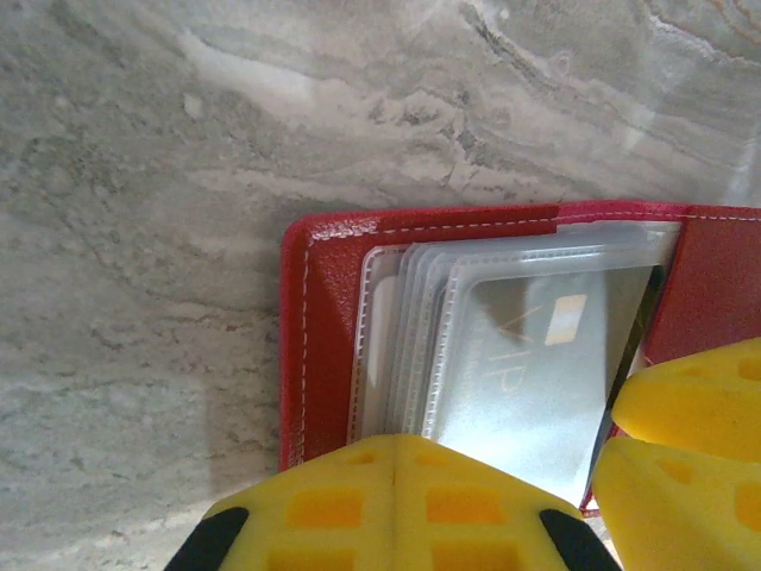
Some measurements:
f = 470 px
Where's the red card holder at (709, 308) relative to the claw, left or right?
Right

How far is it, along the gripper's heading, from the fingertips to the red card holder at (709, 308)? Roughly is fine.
5 cm

